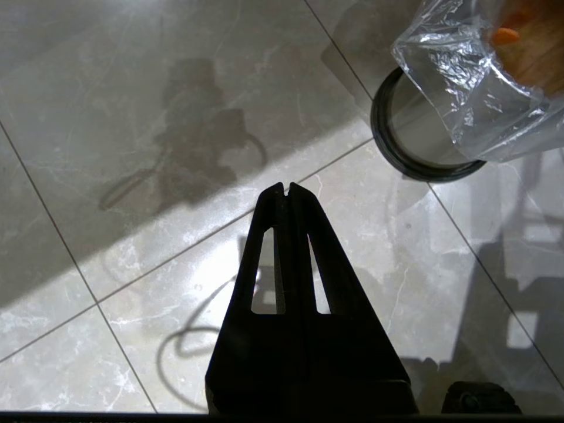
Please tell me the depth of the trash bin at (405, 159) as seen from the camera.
695 mm
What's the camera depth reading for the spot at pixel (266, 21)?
731 mm
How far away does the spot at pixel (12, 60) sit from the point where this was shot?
687 mm
